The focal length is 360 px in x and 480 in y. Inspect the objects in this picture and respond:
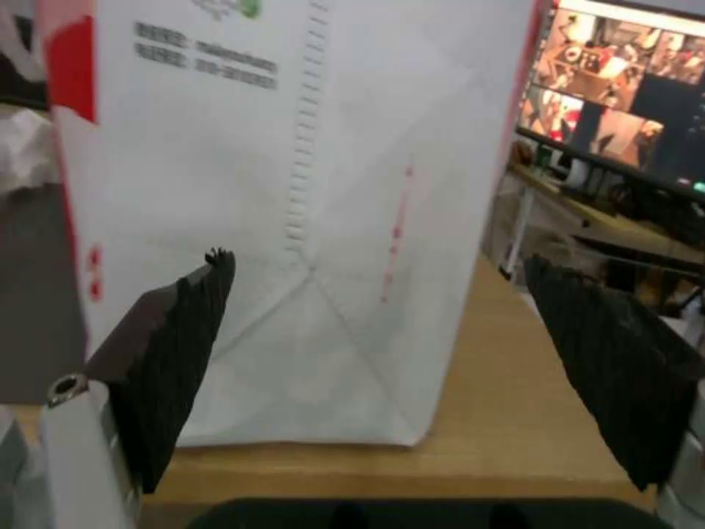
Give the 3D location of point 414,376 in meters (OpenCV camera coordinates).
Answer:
(0.037, 0.052, 0.222)

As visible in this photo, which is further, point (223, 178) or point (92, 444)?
point (223, 178)

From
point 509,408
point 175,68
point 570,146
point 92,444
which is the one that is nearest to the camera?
point 92,444

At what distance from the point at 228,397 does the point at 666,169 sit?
131.7 cm

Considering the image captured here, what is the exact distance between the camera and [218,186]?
0.555 ft

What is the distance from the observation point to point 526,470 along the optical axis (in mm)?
265

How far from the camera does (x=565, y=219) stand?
1132 millimetres

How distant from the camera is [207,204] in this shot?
17.0 centimetres

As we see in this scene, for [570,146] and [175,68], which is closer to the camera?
[175,68]

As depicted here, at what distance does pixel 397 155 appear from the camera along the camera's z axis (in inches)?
7.09

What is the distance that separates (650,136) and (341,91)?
1262 mm

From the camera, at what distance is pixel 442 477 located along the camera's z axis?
0.24 meters

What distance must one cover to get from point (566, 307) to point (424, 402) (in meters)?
0.14

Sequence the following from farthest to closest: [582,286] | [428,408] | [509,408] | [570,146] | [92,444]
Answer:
[570,146] > [509,408] > [428,408] > [582,286] > [92,444]

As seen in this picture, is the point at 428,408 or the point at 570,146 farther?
the point at 570,146

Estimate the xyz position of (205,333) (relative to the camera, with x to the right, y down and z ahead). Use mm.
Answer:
(-43, 15, 104)

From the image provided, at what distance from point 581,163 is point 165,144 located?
52.81 inches

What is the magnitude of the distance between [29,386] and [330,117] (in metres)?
0.23

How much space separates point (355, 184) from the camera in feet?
0.59

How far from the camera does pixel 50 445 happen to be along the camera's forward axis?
0.203 feet

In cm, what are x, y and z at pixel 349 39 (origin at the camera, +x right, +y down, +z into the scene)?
(-0.2, -7.8, 16.5)

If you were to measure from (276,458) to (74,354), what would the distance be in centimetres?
16.5

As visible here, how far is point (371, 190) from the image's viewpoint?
0.18 m
